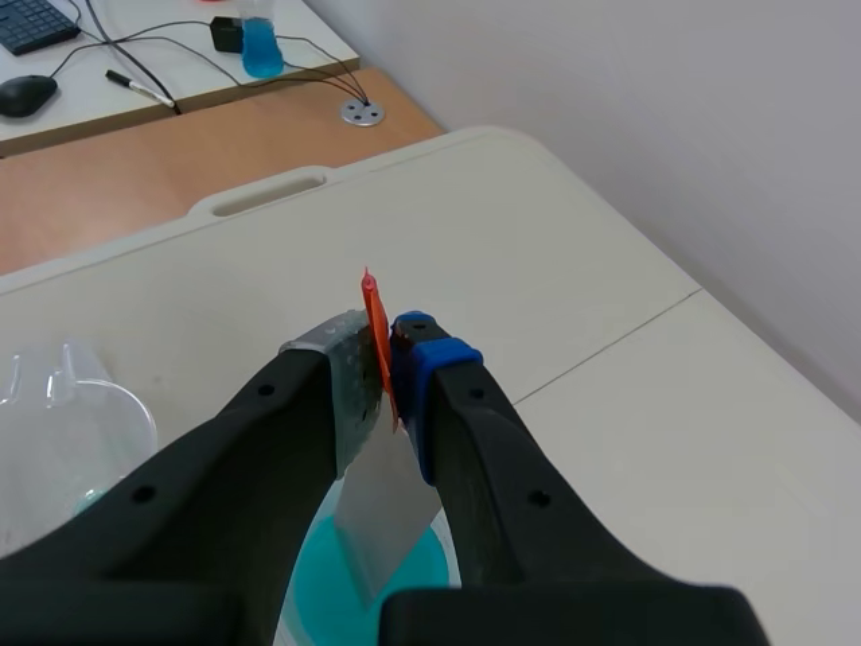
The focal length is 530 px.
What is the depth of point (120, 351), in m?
0.347
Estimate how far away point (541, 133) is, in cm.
70.9
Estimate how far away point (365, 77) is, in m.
0.936
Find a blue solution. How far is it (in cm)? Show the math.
Pixel: (261, 54)
Edge pixels: (244, 47), (277, 47)
Apparent size = 277 - 244 = 33 px
Physical size ~ 5.4 cm
Depth = focal length * physical size / apparent size = 530 * 5.4 / 33 = 86.7 cm
